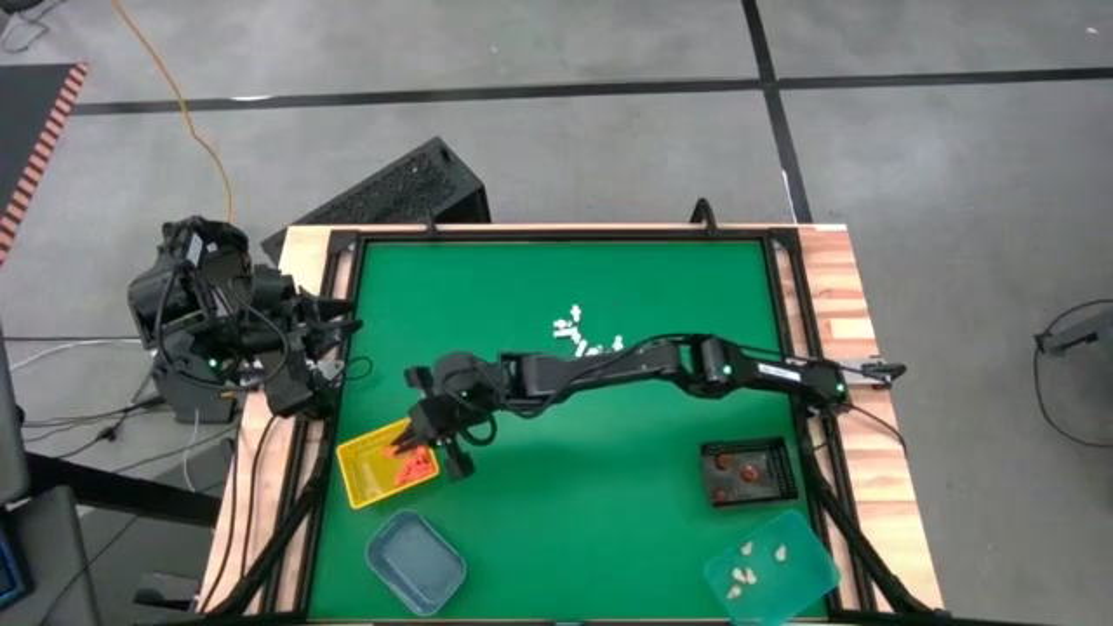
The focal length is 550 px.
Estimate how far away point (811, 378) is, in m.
0.892
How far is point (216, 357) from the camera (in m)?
0.629
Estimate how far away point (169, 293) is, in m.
0.628
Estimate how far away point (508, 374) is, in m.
0.756
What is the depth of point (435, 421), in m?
0.735
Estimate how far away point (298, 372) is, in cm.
65.7
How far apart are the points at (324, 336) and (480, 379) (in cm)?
20.7
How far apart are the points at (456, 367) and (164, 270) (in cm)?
36.2
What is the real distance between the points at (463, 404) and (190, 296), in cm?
35.7
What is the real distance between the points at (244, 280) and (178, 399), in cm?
16.3
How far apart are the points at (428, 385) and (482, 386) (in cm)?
13.8
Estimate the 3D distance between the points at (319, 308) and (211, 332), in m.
0.131
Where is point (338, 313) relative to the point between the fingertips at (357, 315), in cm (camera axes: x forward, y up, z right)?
1.4, 0.2, -3.2
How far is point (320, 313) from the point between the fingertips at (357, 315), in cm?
5.4
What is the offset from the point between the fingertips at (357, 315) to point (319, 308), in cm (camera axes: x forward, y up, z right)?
0.3, 0.9, -5.3
